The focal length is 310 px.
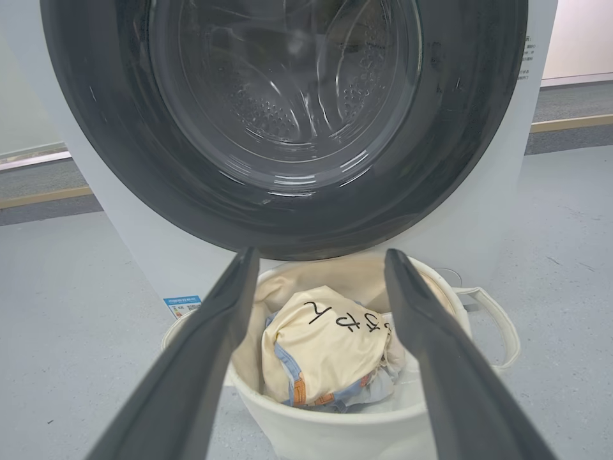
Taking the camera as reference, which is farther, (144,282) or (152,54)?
(144,282)

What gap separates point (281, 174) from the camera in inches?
17.77

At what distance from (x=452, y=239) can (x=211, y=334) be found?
1.588ft

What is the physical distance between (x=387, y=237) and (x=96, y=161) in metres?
0.40

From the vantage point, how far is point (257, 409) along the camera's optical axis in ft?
1.15

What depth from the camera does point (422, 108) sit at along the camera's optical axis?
35.0cm

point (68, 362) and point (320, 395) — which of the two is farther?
point (68, 362)

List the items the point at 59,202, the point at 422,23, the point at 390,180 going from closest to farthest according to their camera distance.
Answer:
the point at 422,23 → the point at 390,180 → the point at 59,202

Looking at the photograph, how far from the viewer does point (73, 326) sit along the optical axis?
785mm

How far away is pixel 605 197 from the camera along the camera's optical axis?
0.81 m

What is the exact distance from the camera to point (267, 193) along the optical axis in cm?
44.2

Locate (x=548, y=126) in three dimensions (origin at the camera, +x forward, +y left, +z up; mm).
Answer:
(1000, -834, 356)

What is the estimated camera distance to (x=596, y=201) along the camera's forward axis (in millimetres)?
801

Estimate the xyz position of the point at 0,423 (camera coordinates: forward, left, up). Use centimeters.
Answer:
(60.7, 58.1, -36.7)

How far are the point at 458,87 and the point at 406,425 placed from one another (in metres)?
0.36

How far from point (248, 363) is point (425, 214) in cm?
30.6

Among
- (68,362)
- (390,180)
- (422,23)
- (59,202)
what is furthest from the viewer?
(59,202)

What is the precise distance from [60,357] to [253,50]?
2.508 feet

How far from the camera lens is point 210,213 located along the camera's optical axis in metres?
0.43

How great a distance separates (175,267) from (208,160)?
0.670 ft

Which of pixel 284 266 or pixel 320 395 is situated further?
pixel 284 266

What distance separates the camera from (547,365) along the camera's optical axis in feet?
1.63

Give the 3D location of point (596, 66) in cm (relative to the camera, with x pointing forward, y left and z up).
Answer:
(115.7, -120.4, 68.4)
